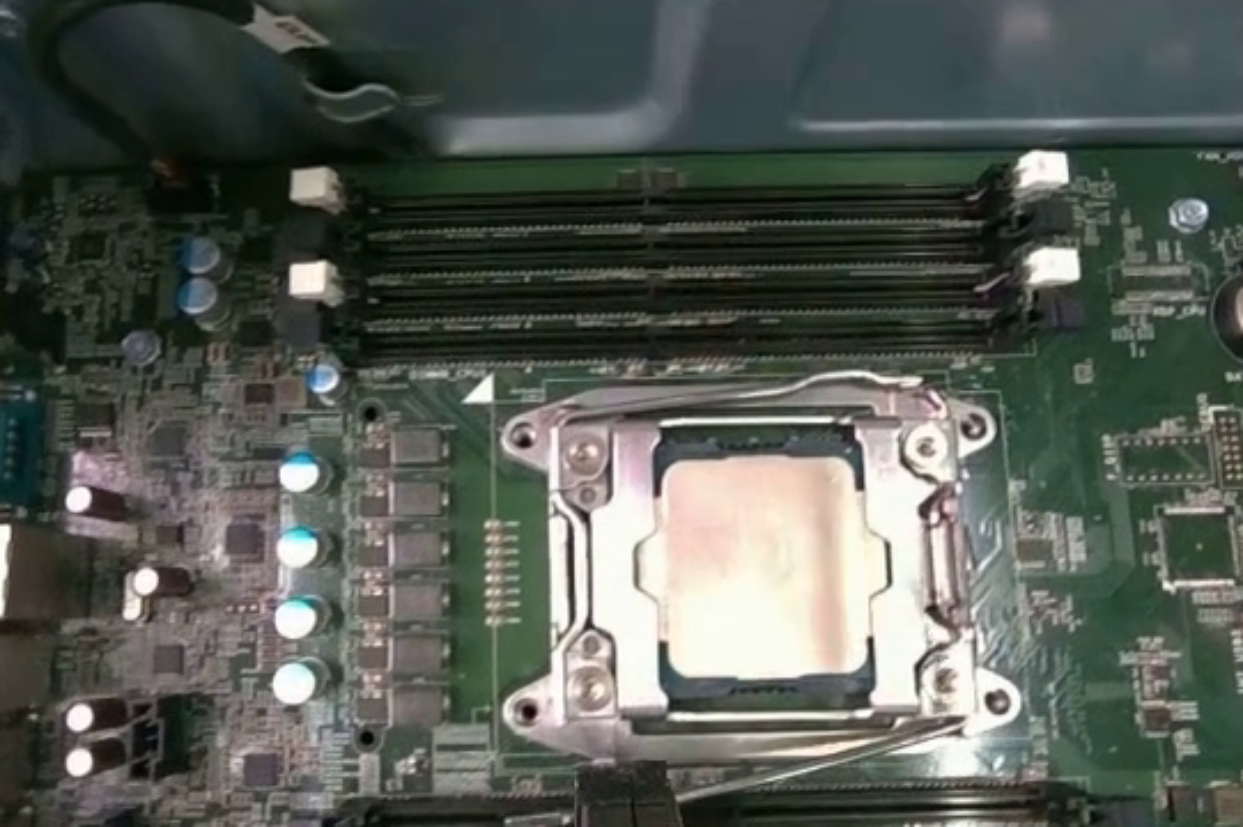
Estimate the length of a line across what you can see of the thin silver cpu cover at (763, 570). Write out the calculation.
Real size ~ 8.2 cm
Opposite edges: (550, 584), (963, 558)
Apparent size = sqrt((963 - 550)**2 + (584 - 558)**2) = 414 px
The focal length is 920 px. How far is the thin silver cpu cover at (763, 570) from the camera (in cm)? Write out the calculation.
Depth = focal length * real size / apparent size = 920 * 8.2 / 414 = 18.2 cm
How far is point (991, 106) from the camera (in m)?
0.19
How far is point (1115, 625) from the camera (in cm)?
18.4
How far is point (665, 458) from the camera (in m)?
0.19
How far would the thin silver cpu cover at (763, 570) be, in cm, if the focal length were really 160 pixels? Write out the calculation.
Depth = focal length * real size / apparent size = 160 * 8.2 / 414 = 3.2 cm
